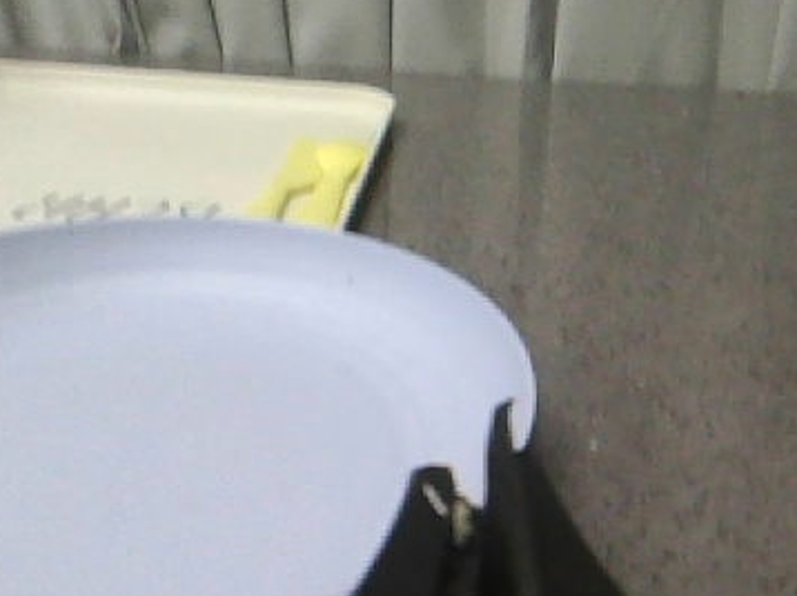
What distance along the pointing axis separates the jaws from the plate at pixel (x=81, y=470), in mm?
166 mm

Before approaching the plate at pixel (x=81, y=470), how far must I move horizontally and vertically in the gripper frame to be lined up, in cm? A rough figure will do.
Left: 11 cm, down: 9 cm

